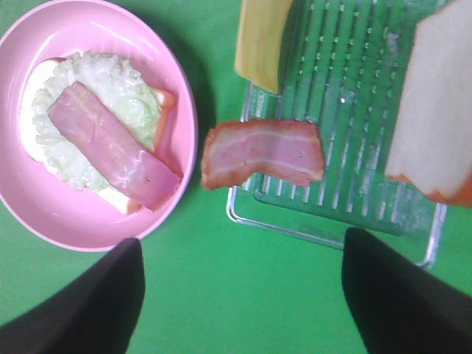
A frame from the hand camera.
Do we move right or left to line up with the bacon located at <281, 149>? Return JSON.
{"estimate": "right"}
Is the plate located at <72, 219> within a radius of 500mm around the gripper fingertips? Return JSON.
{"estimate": true}
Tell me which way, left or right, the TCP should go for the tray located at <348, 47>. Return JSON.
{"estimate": "right"}
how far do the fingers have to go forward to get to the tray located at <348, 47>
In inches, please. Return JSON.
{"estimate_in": 7.4}
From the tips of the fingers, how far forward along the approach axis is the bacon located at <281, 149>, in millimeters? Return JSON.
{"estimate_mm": 174}
